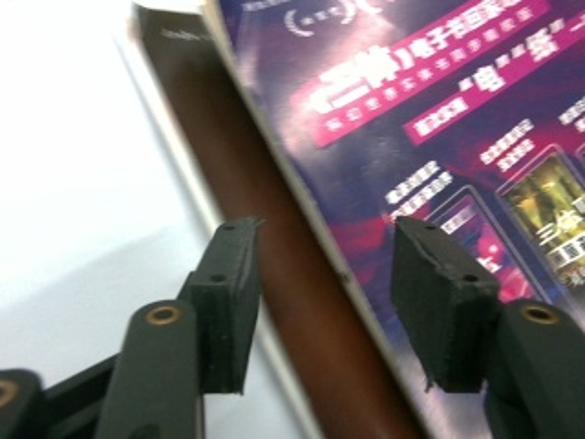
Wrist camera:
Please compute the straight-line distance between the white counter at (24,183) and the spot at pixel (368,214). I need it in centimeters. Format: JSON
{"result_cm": 12.6}
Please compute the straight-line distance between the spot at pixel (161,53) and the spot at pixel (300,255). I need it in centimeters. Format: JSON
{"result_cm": 11.0}
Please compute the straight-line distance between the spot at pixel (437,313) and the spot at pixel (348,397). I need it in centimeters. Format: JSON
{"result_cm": 7.2}
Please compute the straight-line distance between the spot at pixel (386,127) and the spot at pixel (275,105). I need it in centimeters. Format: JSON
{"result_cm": 5.0}
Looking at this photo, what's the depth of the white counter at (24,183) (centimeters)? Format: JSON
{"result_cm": 13.6}
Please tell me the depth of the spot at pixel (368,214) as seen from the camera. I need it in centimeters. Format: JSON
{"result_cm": 16.3}
